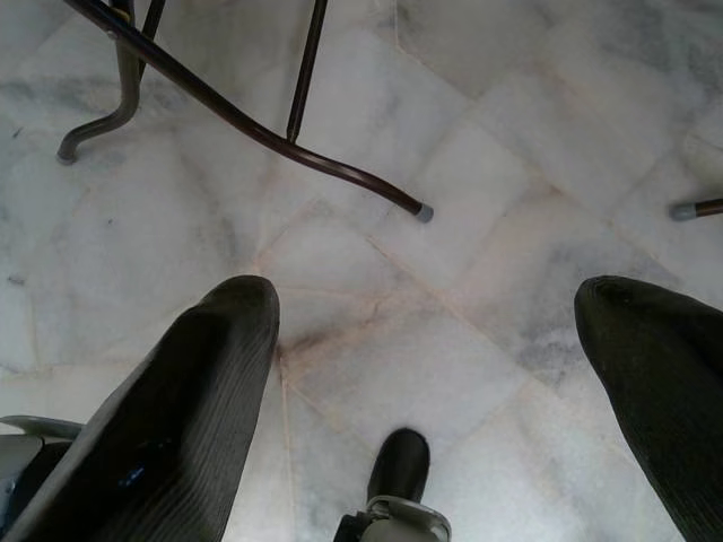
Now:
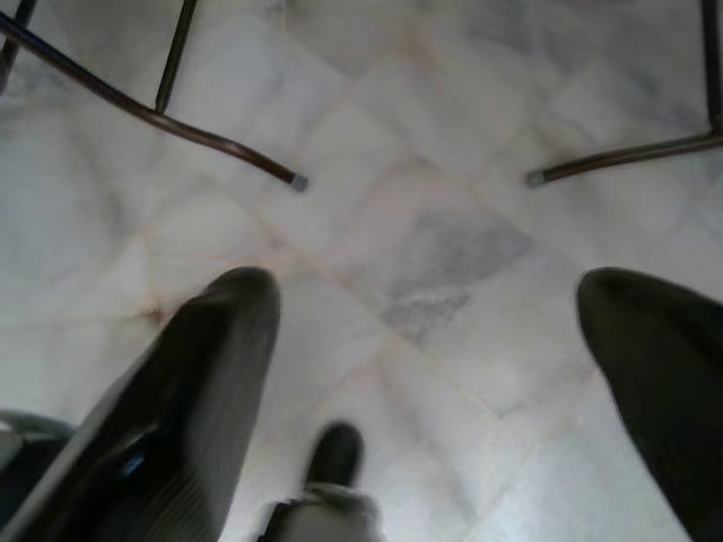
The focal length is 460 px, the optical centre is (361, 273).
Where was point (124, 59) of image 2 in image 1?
[233, 78]
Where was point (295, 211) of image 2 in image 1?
[419, 243]
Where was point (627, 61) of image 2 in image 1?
out of view
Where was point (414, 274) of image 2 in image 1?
[550, 315]
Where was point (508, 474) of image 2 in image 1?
[665, 539]
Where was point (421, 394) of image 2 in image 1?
[563, 444]
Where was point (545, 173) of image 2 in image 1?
[696, 207]
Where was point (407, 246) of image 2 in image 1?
[541, 284]
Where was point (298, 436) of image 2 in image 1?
[433, 483]
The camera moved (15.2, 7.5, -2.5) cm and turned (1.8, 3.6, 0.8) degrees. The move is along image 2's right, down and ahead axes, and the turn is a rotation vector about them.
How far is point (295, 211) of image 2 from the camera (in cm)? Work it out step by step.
Match in image 1: (419, 243)
Lens distortion: small
With the camera's turn undone = (419, 243) rotated by (-1.8, -3.6, -0.8) degrees = (389, 257)
Parallax in x = 389 - 295 = 94 px
Pixels from centre = 389 - 361 = 28 px
Depth = (focal length · move right - pixels from centre · move ahead) / parallax = (460 · 15.2 - 28 · (-2.5)) / 94 = (6992 - (-70)) / 94 = 7062 / 94 = 75.1 cm
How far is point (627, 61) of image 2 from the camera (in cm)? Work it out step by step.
Match in image 1: out of view, so can't triangulate
Depth ≈ 84.3 cm
